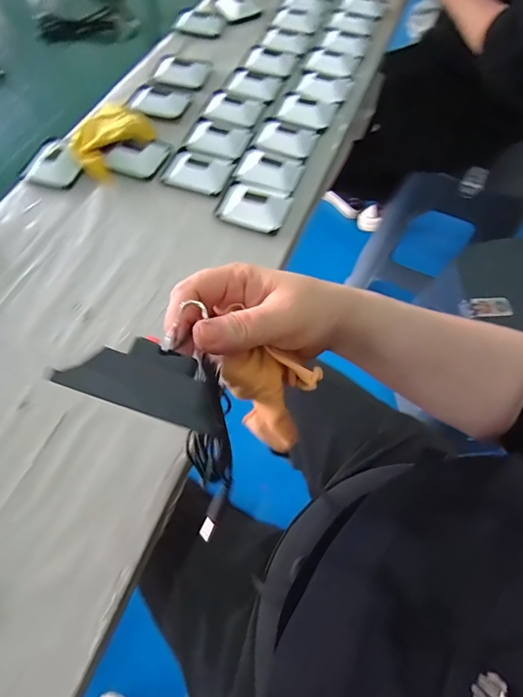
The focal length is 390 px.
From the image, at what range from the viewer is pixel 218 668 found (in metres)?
0.359

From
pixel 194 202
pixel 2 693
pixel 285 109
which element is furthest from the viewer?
pixel 285 109

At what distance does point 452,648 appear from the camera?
17.6cm

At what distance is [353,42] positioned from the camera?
64.1cm

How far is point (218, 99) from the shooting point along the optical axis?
0.548 meters

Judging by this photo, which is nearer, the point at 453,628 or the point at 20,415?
the point at 453,628

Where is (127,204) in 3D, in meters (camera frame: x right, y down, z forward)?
(-0.156, -0.167, 0.451)

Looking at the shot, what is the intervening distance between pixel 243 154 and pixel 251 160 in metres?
0.029

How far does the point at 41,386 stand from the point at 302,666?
0.303 m

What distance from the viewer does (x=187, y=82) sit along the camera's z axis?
59.2 cm

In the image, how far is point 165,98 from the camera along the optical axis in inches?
20.83

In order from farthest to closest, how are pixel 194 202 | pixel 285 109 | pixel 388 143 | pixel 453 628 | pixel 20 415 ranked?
pixel 388 143, pixel 285 109, pixel 194 202, pixel 20 415, pixel 453 628

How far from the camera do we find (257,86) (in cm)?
56.9

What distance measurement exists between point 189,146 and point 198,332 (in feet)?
1.353

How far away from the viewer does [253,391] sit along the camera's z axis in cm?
22.8

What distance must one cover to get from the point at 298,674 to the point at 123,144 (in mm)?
544

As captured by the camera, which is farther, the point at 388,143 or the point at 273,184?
the point at 388,143

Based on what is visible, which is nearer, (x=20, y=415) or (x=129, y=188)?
(x=20, y=415)

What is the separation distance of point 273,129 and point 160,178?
0.539ft

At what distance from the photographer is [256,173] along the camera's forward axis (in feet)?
1.571

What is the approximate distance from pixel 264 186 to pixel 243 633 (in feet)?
1.578

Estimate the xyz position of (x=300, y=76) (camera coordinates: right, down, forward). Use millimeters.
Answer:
(61, -423, 604)

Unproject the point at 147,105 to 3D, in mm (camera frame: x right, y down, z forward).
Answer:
(-154, -329, 525)
